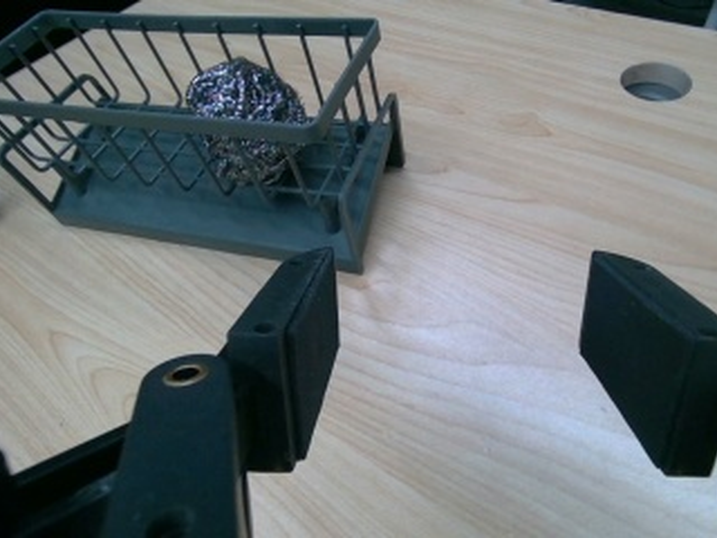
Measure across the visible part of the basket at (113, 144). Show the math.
Physical span ≈ 24.3 cm
Edges: (4, 137), (402, 146)
Apparent span = √((402 - 4)² + (146 - 137)²) = 398 px
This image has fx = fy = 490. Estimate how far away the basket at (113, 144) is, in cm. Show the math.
Depth = focal length · physical span / apparent span = 490 · 24.3 / 398 = 29.9 cm
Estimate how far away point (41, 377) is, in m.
0.27
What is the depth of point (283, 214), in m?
0.29
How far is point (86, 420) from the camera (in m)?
0.25
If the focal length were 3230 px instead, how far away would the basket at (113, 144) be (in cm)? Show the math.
Depth = focal length · physical span / apparent span = 3230 · 24.3 / 398 = 197.2 cm
